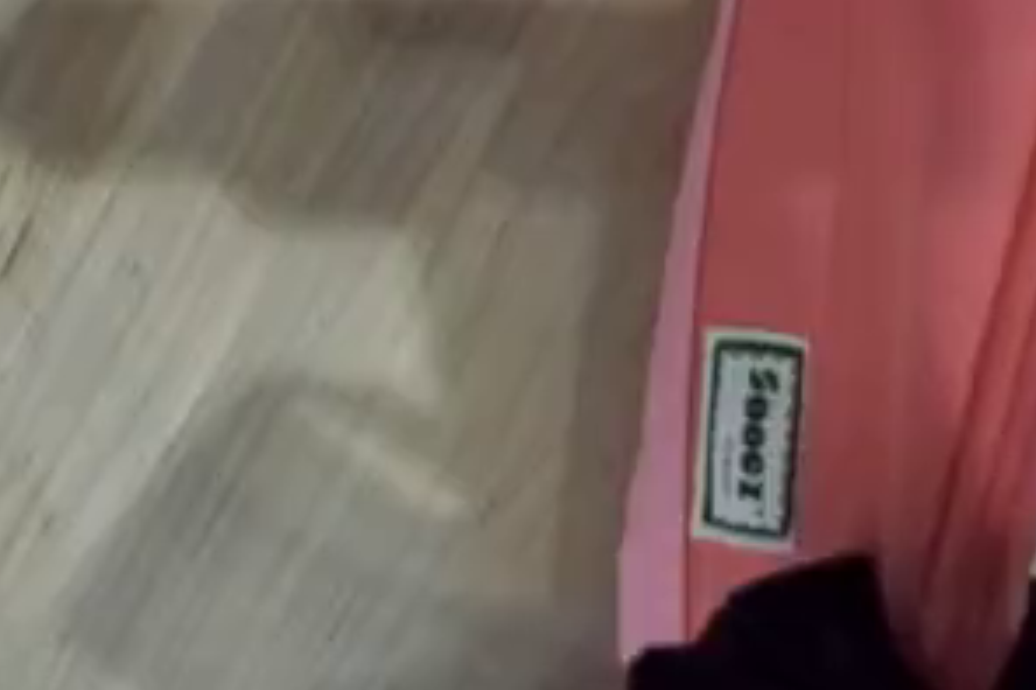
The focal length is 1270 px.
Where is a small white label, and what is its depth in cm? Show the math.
Position in the image: (754, 439)
Edges: (745, 544), (755, 330)
Size in the image = sqrt((755 - 745)**2 + (544 - 330)**2) = 214 px
Physical size ~ 3.4 cm
Depth = focal length * physical size / size in the image = 1270 * 3.4 / 214 = 20.2 cm
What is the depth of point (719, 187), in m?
0.206
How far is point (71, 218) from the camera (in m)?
0.231
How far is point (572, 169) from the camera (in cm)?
24.5
